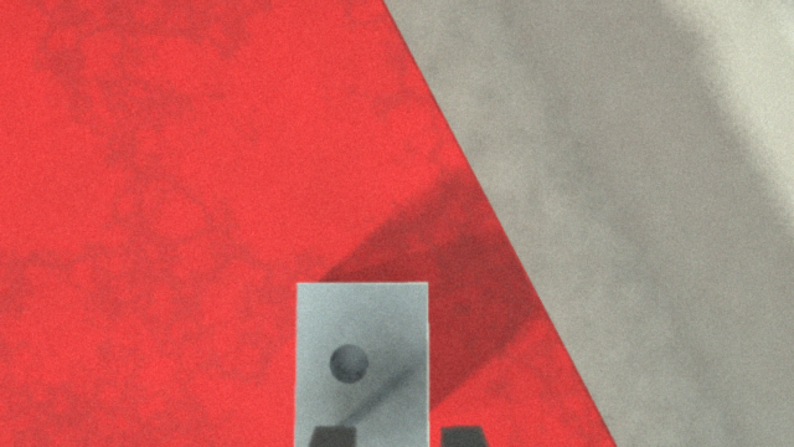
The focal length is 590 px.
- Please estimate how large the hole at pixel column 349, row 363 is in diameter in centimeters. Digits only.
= 1.3
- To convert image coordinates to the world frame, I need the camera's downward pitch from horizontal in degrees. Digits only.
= 84
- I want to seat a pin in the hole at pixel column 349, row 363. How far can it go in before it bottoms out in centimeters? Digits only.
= 2.4
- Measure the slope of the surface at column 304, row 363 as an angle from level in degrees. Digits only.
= 0
